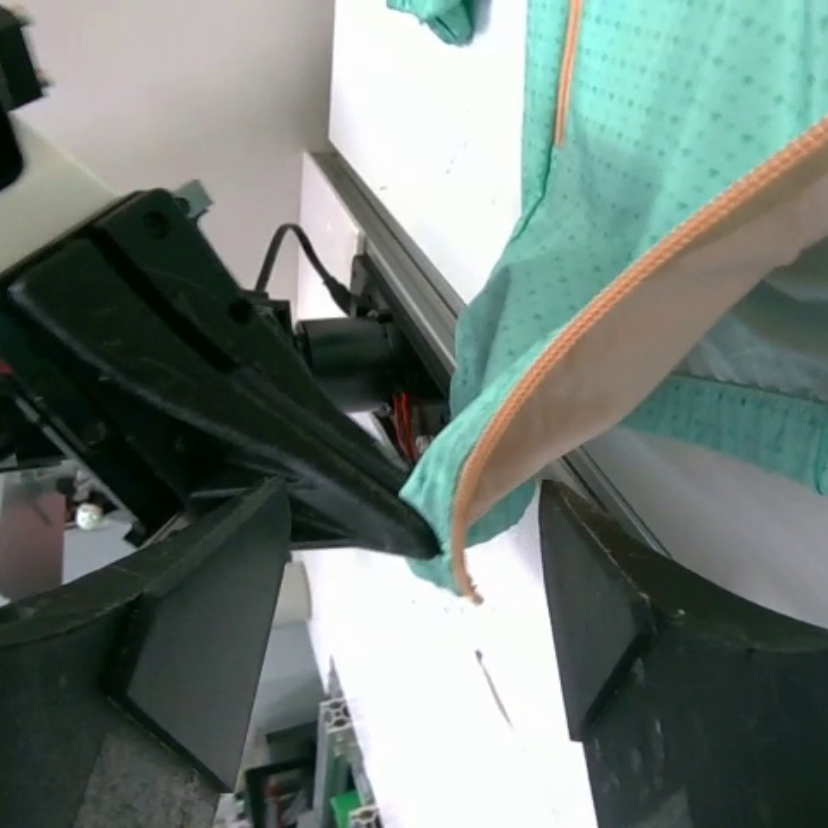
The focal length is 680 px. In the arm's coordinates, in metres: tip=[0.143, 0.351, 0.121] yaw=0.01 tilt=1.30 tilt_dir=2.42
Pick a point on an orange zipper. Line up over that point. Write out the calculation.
Orange zipper: pixel (827, 130)
Going straight down, the gripper lands at: (759, 459)
Offset right in the image ≈ 0.053 m
Offset up in the image ≈ 0.070 m
Image right, in the arm's axes = (cos(yaw), sin(yaw)) = (cos(0.01), sin(0.01)) = (1.000, 0.010)
Image up, in the arm's axes = (-sin(yaw), cos(yaw)) = (-0.010, 1.000)
Move = offset right · image right + offset up · image up = 0.053 · (1.000, 0.010) + 0.070 · (-0.010, 1.000) = (0.052, 0.071) m
New position = tip + move = (0.143, 0.351) + (0.052, 0.071) = (0.195, 0.422) m
Distance to move = √(0.052² + 0.071²) = 0.088 m
Already lined up (within 0.02 m)? 0.088 ≥ 0.02, so no
